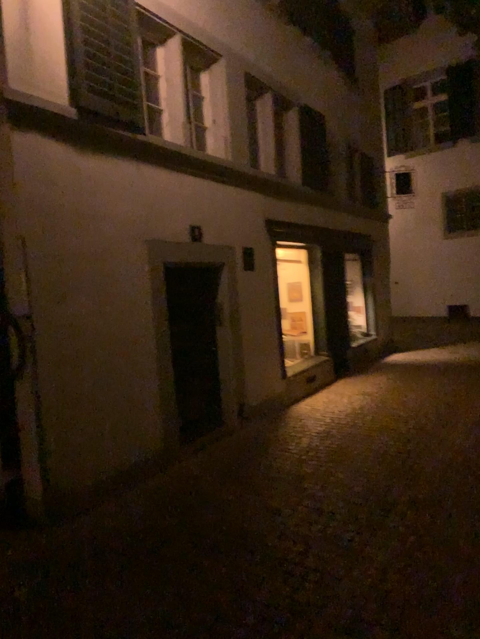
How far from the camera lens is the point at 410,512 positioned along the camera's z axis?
367 centimetres

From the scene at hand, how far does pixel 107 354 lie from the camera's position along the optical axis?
424cm

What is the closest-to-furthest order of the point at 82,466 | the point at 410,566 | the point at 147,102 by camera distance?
the point at 410,566, the point at 82,466, the point at 147,102

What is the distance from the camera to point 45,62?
376cm

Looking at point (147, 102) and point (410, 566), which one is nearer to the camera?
point (410, 566)

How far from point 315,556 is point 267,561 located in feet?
0.95

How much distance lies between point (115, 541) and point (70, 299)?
1702 mm

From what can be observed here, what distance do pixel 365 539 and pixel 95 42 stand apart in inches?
159

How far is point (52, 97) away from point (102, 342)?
1.84 m

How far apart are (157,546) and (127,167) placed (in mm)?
2988

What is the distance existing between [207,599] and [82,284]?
2351 millimetres

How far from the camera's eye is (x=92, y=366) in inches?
161

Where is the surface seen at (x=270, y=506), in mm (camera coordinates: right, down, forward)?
(227, 1419, 3875)

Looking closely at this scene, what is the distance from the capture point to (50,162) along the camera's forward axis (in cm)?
376

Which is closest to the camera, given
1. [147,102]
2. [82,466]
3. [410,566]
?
[410,566]

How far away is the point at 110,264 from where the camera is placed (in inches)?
169

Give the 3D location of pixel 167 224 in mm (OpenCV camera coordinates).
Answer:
(-672, -828, 4996)

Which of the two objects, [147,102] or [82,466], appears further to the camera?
[147,102]

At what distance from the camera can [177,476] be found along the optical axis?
455 centimetres

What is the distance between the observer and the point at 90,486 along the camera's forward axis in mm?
3996

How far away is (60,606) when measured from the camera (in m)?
2.74

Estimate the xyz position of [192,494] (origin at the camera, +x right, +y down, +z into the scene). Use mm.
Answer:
(-364, 1427, 4164)
